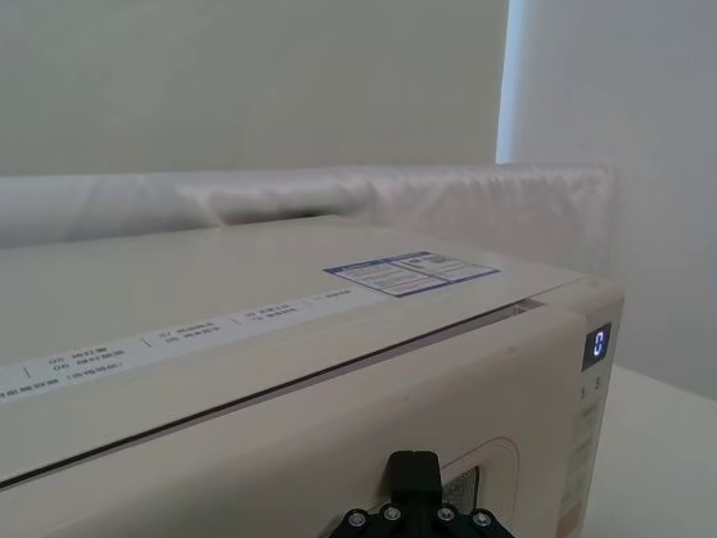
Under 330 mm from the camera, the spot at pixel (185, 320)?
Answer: yes
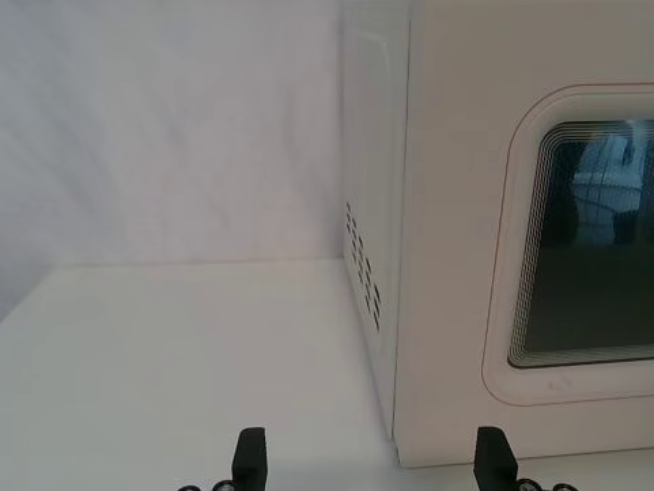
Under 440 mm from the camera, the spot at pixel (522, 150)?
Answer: yes
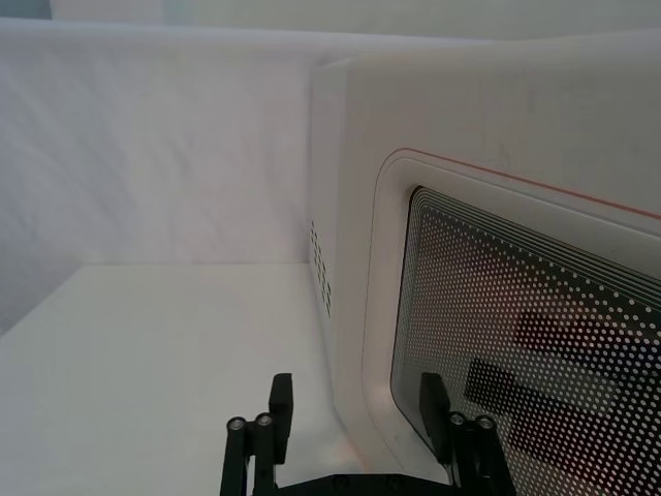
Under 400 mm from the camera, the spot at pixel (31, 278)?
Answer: no
